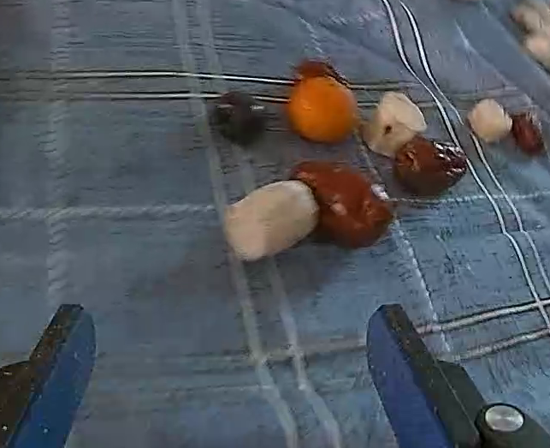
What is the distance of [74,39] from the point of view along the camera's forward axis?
0.261 m

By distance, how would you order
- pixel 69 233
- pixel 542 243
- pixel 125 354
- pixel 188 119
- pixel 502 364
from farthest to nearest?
pixel 542 243 → pixel 188 119 → pixel 502 364 → pixel 69 233 → pixel 125 354

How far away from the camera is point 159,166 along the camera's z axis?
22.7 cm

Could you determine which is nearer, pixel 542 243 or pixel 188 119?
pixel 188 119

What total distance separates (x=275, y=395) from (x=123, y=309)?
0.062 meters

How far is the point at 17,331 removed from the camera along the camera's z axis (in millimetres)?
165

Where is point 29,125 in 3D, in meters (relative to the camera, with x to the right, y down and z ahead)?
(-0.112, -0.044, 0.219)

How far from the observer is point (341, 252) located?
0.228 meters

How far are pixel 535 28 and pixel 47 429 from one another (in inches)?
19.64

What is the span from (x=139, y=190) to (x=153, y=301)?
0.053 m

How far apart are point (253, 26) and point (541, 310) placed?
9.05 inches

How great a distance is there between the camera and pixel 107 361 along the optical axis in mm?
170

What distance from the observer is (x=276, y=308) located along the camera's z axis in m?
0.202

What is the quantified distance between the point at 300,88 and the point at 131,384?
163 millimetres

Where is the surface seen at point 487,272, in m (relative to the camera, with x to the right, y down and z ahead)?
(0.105, 0.025, 0.245)

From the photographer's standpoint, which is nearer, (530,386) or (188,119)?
(530,386)

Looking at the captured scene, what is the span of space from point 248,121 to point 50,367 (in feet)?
0.580

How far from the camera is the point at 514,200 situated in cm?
28.7

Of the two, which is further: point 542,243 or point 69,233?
point 542,243

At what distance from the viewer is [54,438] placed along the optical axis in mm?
81

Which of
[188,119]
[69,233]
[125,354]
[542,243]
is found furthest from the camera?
[542,243]

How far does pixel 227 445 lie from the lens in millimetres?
165

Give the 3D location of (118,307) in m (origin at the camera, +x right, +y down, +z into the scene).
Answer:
(-0.056, 0.031, 0.183)
